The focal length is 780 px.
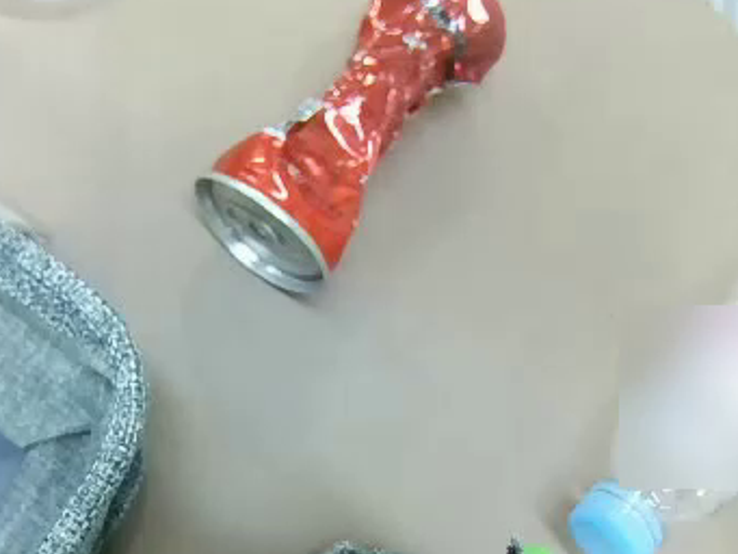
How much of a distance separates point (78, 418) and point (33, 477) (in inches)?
0.95

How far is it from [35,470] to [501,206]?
194 millimetres

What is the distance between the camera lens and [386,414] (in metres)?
0.27

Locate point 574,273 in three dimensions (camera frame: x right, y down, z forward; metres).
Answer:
(0.081, -0.002, 0.303)

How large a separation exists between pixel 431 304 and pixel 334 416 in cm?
5.5

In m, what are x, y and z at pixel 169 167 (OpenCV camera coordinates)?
(-0.069, -0.039, 0.270)

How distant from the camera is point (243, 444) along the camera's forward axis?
25.4cm

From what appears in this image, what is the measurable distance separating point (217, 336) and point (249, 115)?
0.272 ft

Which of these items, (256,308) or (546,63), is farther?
(546,63)

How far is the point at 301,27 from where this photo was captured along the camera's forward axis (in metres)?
0.30

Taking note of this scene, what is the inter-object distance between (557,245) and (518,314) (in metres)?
0.03

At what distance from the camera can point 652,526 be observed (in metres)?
0.24

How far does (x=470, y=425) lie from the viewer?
0.909 feet

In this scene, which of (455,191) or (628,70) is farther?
(628,70)

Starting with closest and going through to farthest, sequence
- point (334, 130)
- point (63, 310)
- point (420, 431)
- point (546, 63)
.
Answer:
point (63, 310) → point (334, 130) → point (420, 431) → point (546, 63)

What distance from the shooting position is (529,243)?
30.1 cm

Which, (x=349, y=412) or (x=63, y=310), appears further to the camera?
(x=349, y=412)

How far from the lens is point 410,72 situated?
0.26 metres

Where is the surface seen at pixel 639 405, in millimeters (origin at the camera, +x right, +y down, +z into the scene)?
(109, 49, 299)

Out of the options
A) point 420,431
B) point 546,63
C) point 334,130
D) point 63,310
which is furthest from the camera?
point 546,63

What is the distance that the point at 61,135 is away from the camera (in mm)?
262

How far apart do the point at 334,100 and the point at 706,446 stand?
0.17m

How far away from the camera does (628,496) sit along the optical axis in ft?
0.81
